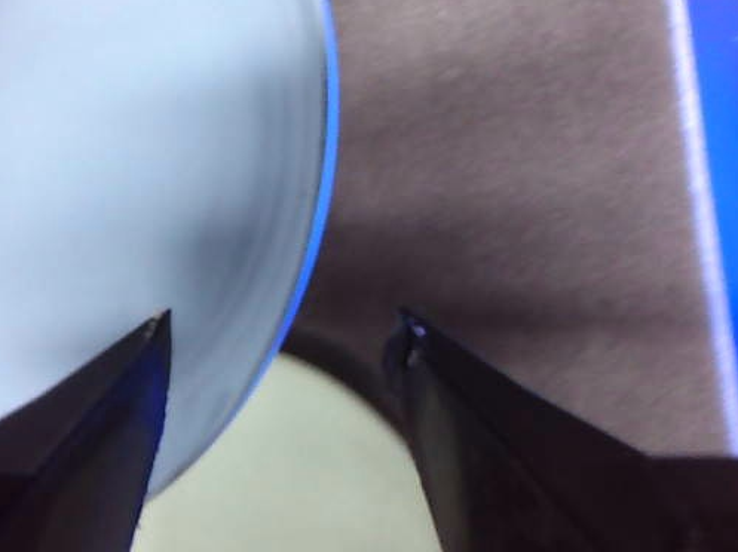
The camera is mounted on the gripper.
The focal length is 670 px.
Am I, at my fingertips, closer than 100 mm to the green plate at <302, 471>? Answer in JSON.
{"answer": false}

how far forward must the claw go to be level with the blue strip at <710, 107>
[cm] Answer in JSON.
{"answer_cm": 9.2}

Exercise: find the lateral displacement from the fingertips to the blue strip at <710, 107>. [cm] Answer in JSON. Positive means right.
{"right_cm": 13.3}

